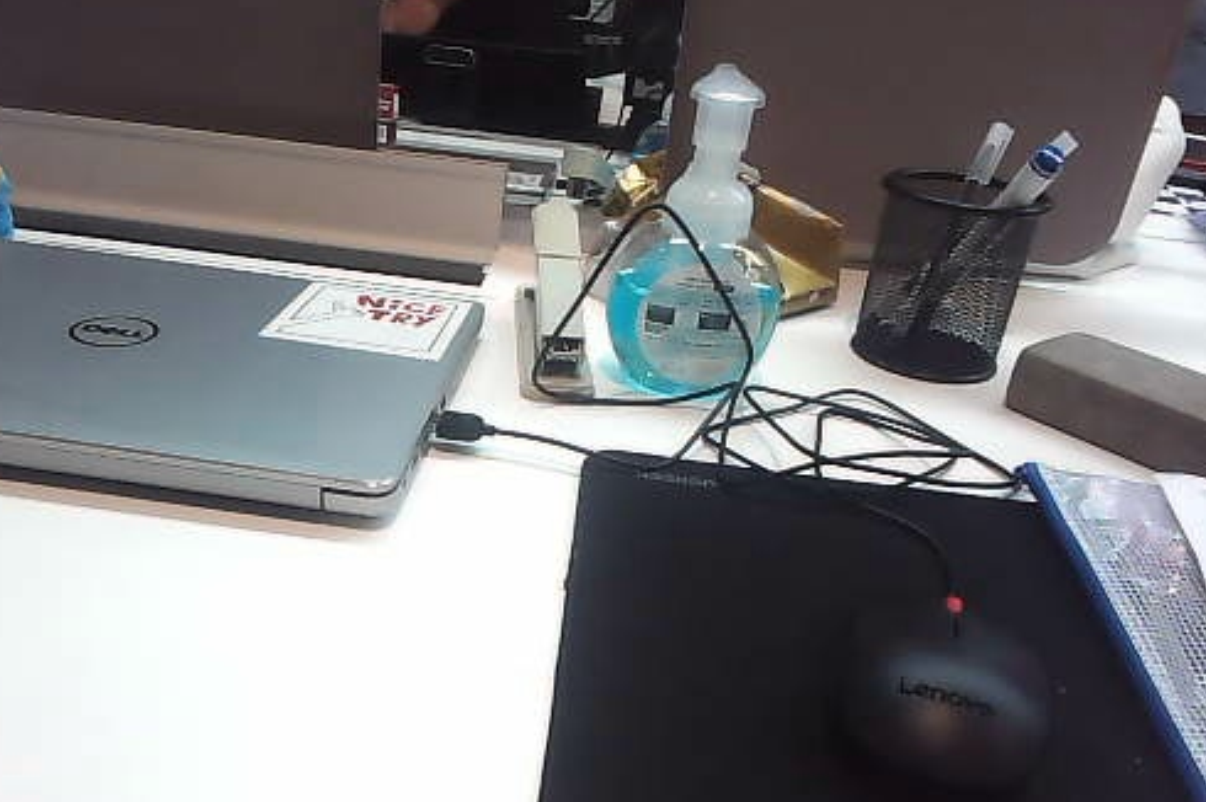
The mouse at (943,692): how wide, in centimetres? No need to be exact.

6 centimetres

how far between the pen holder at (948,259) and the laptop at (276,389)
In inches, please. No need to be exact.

15 inches

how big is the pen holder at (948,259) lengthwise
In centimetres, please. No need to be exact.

12 centimetres

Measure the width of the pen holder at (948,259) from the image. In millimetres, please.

81 millimetres

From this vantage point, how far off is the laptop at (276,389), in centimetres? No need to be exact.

50 centimetres

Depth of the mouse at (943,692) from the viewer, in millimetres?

333 millimetres

